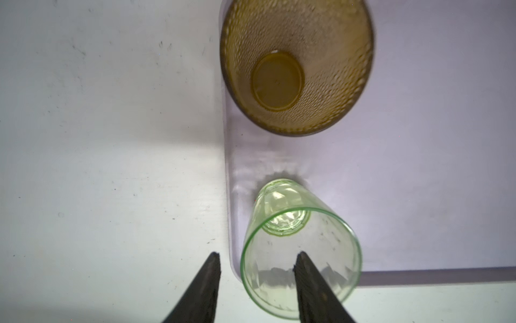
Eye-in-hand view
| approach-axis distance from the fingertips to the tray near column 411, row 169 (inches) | 3.6 |
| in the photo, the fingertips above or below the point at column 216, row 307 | above |
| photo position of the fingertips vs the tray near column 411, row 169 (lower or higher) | lower |
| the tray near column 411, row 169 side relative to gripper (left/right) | right |
